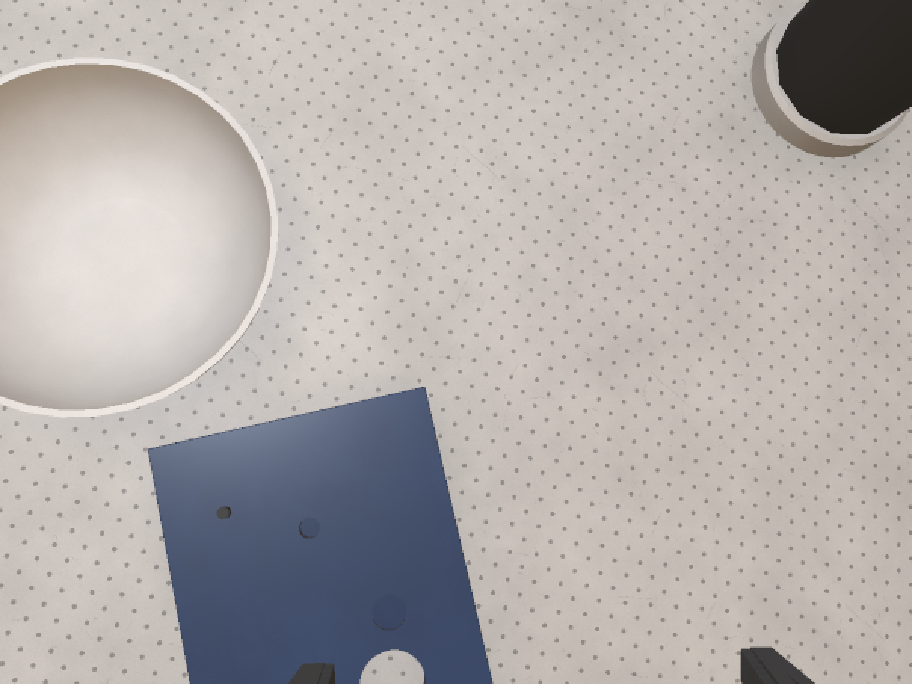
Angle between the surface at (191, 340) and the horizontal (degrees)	42
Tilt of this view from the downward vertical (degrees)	10
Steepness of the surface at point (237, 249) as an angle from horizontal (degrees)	44
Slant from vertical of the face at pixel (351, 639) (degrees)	90
